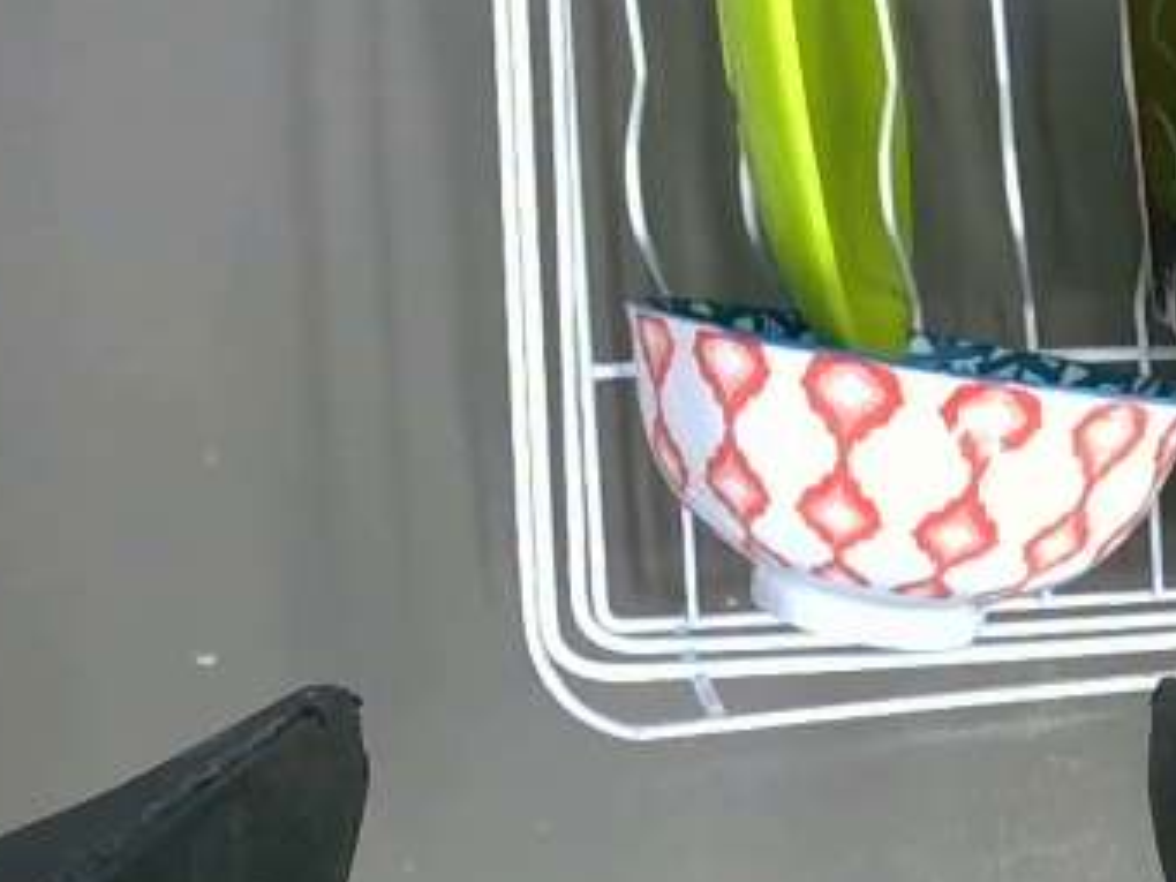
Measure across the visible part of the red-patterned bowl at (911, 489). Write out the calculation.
Physical span ≈ 9.2 cm
Opposite edges: (656, 450), (1134, 529)
Span in pixels = √((1134 − 656)² + (529 − 450)²) = 484 px
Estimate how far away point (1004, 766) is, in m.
0.358
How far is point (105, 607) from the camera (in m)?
0.328
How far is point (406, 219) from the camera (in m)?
0.343
